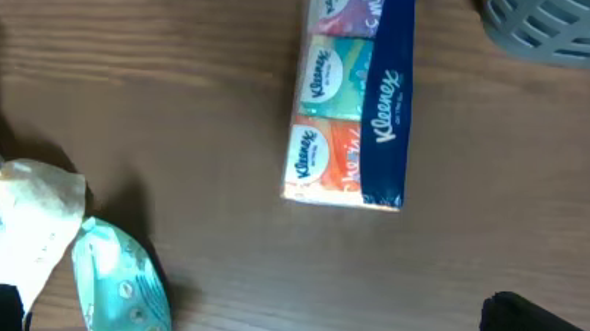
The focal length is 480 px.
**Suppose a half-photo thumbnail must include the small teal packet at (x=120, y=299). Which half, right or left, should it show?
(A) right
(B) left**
B

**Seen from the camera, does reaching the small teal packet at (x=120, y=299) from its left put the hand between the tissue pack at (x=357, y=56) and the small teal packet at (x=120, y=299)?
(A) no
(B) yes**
A

